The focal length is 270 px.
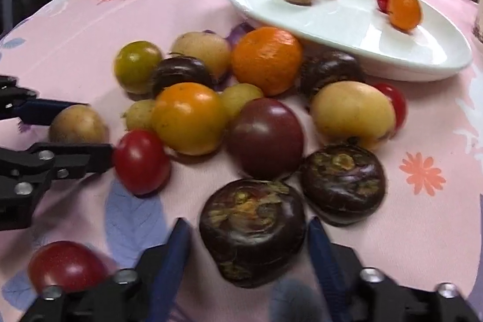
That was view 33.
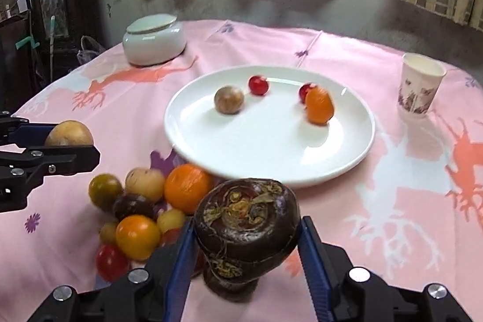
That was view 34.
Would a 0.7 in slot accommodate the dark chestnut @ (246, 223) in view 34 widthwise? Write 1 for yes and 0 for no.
0
